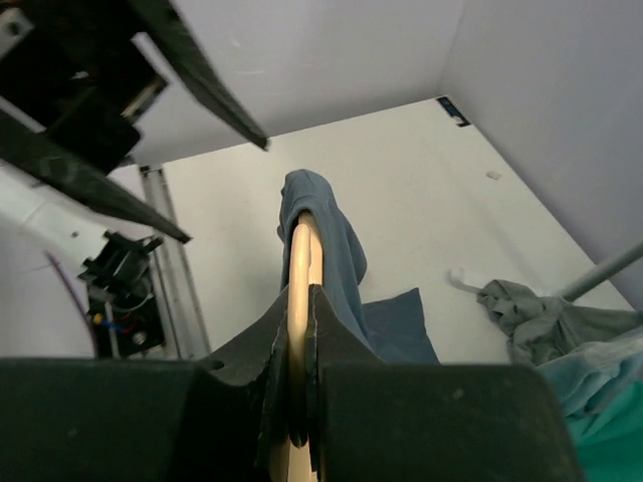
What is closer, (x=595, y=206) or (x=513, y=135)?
(x=595, y=206)

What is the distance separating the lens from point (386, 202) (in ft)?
2.577

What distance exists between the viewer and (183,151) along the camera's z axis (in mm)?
852

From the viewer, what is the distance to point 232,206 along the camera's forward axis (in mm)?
761

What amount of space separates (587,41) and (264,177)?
61.2 cm

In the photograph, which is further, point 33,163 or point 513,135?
point 513,135

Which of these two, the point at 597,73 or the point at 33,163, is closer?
the point at 33,163

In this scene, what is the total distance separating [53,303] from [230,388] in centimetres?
73.9

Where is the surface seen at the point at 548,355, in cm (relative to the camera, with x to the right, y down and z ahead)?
(35.0, 16.9, 60.3)

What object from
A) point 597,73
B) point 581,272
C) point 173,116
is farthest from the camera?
point 173,116

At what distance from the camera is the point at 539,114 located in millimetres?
775

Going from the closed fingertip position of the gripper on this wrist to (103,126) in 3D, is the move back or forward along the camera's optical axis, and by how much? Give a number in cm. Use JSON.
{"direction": "forward", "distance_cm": 7.6}

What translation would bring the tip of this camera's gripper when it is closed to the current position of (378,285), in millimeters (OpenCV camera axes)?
(104, 51, 536)

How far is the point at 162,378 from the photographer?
33mm

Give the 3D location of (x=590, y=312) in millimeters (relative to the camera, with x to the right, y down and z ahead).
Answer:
(441, 108, 639)

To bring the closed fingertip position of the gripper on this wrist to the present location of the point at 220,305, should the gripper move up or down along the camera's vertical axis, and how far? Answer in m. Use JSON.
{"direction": "down", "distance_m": 0.081}

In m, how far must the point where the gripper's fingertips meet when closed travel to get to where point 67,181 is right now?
0.137

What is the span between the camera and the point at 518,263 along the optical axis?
0.723m

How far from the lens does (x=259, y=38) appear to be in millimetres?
713

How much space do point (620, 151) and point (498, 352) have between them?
39.5cm

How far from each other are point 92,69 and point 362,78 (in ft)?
2.469

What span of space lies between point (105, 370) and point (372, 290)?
65.9 centimetres

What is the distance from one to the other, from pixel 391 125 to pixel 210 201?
448 millimetres

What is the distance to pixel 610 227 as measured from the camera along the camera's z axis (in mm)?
710

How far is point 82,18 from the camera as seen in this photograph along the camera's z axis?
0.191 metres

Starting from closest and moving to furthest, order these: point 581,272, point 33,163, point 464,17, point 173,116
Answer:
1. point 33,163
2. point 581,272
3. point 173,116
4. point 464,17

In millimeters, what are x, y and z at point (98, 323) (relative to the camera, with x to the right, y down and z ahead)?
(-350, 121, 613)
